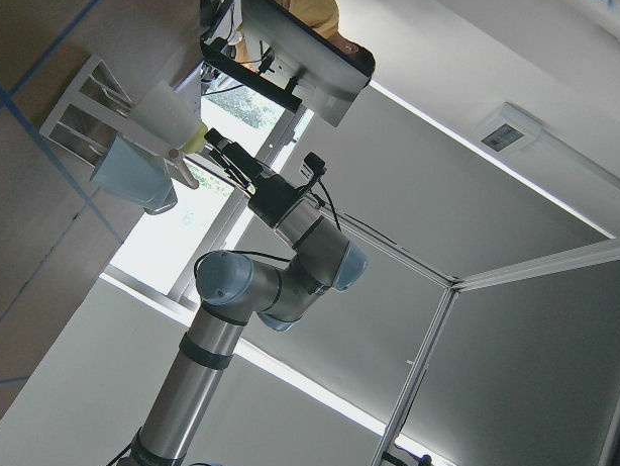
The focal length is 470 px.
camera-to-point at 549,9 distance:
2.2 m
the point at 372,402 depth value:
2.5 m
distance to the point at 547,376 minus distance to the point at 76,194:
1.9 m
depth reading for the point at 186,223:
2.7 m
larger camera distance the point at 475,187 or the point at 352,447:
The point at 475,187
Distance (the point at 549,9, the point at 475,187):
1.1 m
